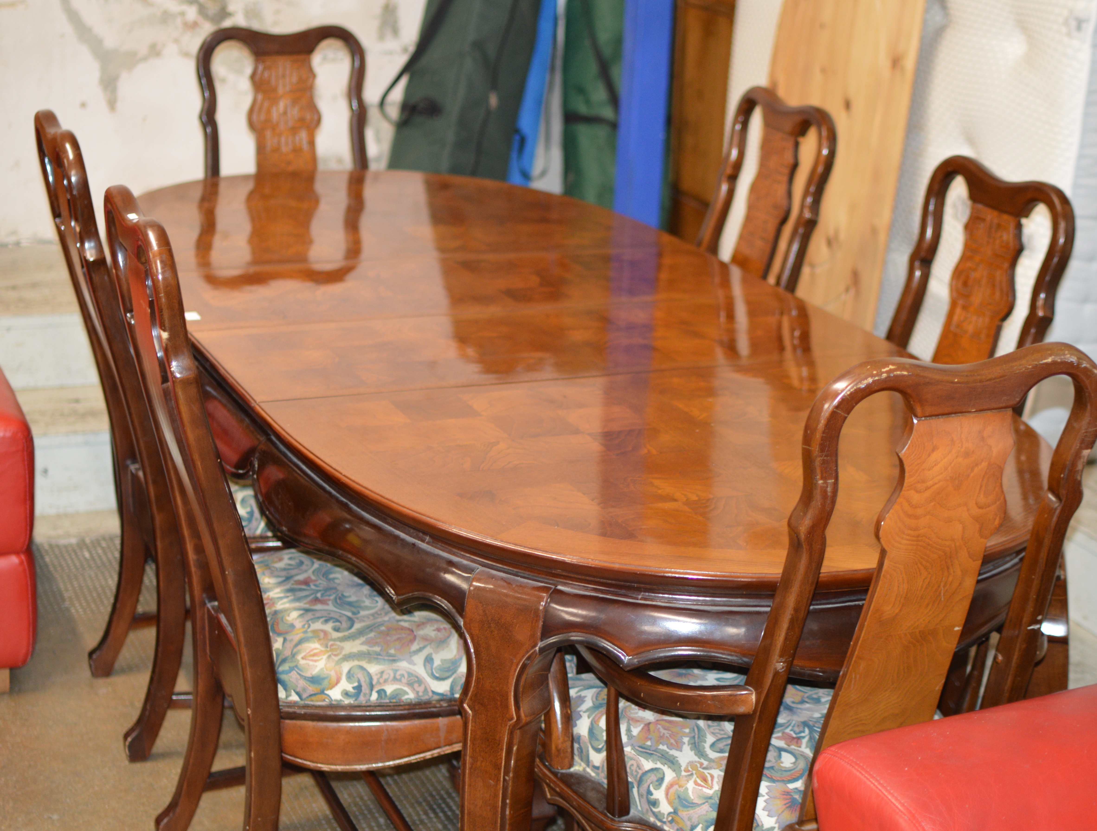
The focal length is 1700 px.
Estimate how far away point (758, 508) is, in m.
2.357
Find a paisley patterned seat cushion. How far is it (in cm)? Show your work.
Pixel: (352, 638)
Edge pixels: (262, 592), (460, 688)
Apparent span = √((460 - 262)² + (688 - 592)²) = 220 px
True span ≈ 33.3 cm
Depth = focal length × true span / apparent span = 1700 × 33.3 / 220 = 257.3 cm
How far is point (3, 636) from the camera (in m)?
3.225
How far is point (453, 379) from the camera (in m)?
2.716
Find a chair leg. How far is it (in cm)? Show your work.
Pixel: (161, 655)
Edge pixels: (142, 760), (177, 545)
Apparent span = √((177 - 142)² + (760 - 545)²) = 218 px
True span ≈ 39.0 cm
Depth = focal length × true span / apparent span = 1700 × 39.0 / 218 = 304.1 cm
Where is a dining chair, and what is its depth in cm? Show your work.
Pixel: (131, 447)
Edge pixels: (47, 110), (179, 706)
Apparent span = √((179 - 47)² + (706 - 110)²) = 610 px
True span ≈ 107.5 cm
Depth = focal length × true span / apparent span = 1700 × 107.5 / 610 = 299.6 cm
